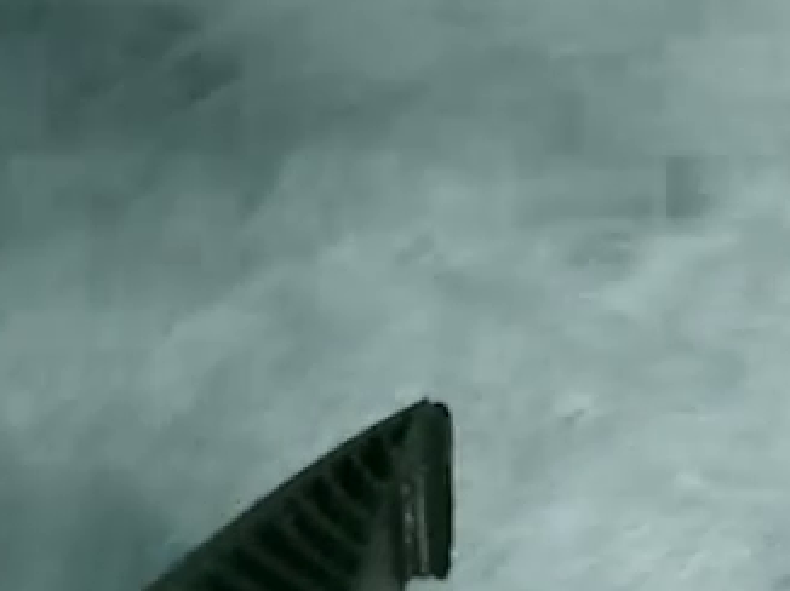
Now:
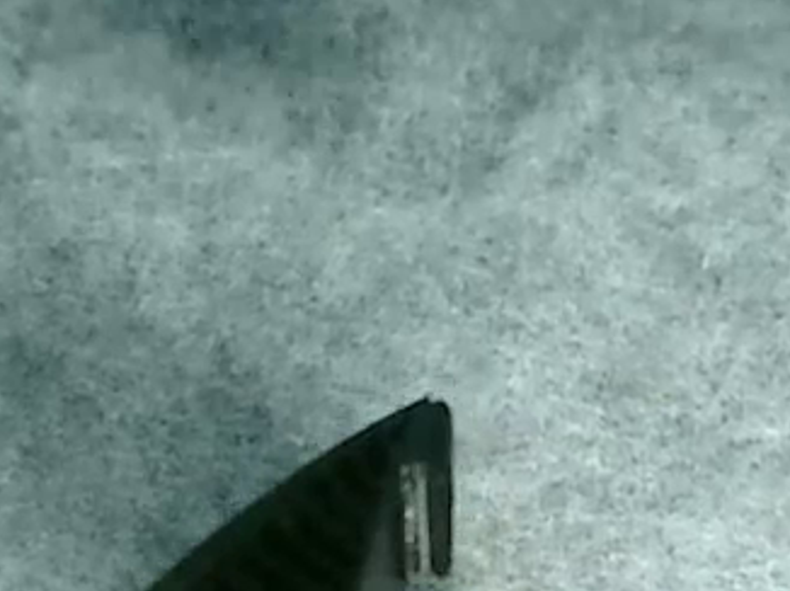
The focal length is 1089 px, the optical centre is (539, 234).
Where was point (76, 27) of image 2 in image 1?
out of view
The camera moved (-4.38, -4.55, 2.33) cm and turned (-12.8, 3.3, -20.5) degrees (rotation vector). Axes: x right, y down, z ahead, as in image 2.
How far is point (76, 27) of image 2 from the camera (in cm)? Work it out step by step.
Match in image 1: out of view, so can't triangulate
Depth ~ 14.7 cm
